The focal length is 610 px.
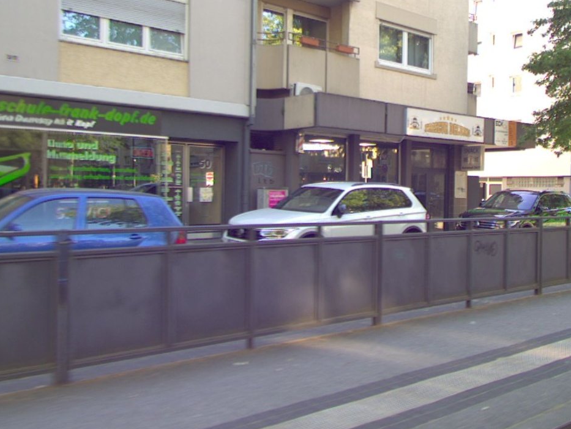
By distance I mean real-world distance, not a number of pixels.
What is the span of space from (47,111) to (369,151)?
38.9 ft

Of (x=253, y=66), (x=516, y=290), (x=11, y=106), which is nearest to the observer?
(x=516, y=290)

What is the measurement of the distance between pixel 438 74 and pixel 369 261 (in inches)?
605

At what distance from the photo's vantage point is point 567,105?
1891cm

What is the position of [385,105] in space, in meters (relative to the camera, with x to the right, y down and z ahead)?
(2.63, -2.74, 15.69)

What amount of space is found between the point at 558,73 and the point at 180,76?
1306 centimetres

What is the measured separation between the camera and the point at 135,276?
167 inches

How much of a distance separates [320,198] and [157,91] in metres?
5.12

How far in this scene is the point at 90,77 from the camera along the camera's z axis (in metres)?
13.0

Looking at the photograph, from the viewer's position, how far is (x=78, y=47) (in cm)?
1282

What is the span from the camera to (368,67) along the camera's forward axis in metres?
17.6

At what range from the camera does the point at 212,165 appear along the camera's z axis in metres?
16.4

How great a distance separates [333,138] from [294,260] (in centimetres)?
1447

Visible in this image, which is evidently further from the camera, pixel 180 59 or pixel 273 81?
pixel 273 81

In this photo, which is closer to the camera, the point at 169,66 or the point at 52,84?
the point at 52,84

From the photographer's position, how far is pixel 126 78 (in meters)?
13.5

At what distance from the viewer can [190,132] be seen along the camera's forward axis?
47.6 ft

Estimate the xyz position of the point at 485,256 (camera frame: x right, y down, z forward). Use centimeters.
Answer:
(222, 45, 664)

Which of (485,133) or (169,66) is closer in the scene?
(169,66)

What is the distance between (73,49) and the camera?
1278cm

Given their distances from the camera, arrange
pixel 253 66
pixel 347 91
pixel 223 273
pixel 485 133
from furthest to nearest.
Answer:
pixel 485 133 > pixel 347 91 > pixel 253 66 > pixel 223 273

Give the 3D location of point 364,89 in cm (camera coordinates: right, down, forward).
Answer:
(232, -351, 1756)

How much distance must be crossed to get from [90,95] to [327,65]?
641cm
